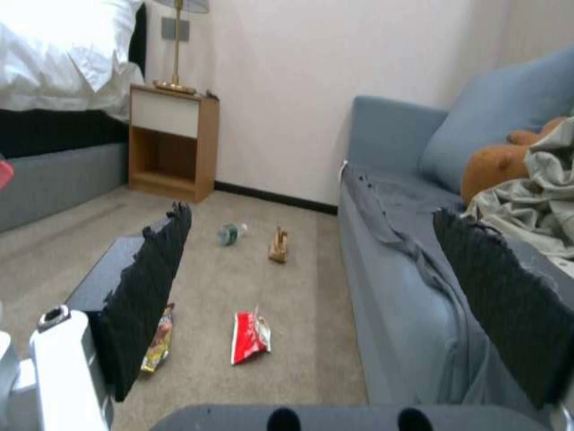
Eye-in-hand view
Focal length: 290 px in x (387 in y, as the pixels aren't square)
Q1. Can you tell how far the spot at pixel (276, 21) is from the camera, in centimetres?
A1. 175.6cm

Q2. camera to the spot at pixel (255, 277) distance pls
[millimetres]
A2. 1077mm

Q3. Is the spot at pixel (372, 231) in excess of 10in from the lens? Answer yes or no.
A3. yes

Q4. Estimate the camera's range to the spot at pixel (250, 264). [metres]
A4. 1.161m

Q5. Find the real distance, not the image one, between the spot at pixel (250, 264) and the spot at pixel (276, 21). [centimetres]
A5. 118.4cm

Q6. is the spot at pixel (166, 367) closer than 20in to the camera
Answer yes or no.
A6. no

